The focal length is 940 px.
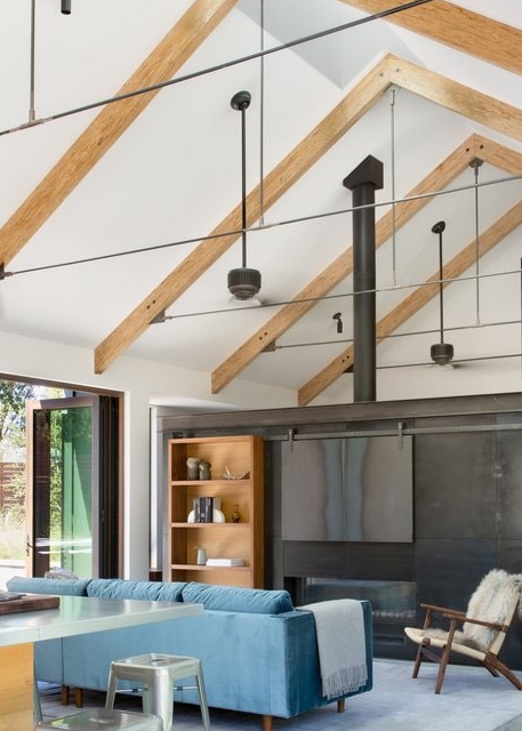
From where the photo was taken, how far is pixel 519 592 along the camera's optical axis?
652 cm

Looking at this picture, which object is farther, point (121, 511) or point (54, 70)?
point (121, 511)

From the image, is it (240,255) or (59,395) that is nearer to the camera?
(240,255)

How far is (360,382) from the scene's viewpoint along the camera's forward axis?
914 centimetres

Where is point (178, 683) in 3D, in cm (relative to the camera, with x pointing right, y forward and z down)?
(-46, 524, 178)

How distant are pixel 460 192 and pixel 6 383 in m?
5.81

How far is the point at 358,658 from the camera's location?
18.4ft

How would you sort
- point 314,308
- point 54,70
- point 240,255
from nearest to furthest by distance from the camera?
point 54,70
point 240,255
point 314,308

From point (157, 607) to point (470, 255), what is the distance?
8.86 m

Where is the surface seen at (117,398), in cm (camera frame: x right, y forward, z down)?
(-155, 1010, 35)

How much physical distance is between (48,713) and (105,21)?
14.8 ft

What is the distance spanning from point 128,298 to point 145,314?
25 cm

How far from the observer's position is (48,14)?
616cm

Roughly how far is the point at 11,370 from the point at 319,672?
460 centimetres

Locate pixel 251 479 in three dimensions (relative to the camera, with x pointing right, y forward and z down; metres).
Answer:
(-0.08, 8.70, 1.05)

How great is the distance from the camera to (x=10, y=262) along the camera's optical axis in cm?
784

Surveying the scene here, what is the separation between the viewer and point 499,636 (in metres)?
6.51

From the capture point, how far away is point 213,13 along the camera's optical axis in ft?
21.9

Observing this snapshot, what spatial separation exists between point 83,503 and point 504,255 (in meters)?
5.87

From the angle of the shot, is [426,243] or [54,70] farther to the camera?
[426,243]

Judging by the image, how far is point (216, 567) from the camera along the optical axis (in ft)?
29.2

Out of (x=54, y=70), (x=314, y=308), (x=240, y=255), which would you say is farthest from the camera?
(x=314, y=308)

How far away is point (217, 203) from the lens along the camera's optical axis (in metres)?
8.62
